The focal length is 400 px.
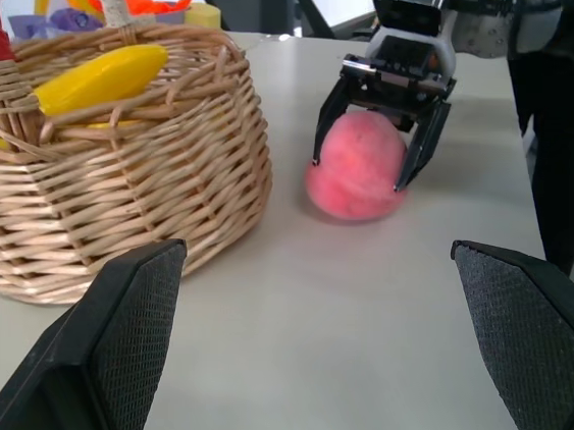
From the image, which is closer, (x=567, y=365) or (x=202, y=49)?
(x=567, y=365)

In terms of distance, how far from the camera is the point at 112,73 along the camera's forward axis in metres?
0.268

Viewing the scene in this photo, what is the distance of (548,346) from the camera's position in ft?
0.219

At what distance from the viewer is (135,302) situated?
0.071 metres

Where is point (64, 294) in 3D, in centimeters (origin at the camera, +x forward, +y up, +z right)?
(20.9, -4.2, -11.7)

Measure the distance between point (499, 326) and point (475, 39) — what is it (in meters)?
0.294

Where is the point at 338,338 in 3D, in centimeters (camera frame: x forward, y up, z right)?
(19.4, -6.0, 2.5)

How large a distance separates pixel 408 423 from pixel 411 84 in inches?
8.21

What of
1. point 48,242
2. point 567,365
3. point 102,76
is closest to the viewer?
point 567,365

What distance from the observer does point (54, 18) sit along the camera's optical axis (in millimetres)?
561

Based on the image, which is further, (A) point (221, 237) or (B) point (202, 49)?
(B) point (202, 49)

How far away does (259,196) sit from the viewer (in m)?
0.254

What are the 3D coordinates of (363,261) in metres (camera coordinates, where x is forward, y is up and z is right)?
(0.240, -0.028, 0.045)

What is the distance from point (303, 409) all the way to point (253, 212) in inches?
4.85

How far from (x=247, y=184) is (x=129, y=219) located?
0.234ft

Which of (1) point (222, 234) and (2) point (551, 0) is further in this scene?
(2) point (551, 0)

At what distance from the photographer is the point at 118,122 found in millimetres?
172

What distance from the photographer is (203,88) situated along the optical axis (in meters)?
0.199

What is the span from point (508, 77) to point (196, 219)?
20.57 inches

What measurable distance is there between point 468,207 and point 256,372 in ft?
0.626

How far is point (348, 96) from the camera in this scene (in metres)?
0.296

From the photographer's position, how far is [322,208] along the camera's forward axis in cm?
26.7

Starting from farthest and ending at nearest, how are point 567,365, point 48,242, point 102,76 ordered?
point 102,76
point 48,242
point 567,365
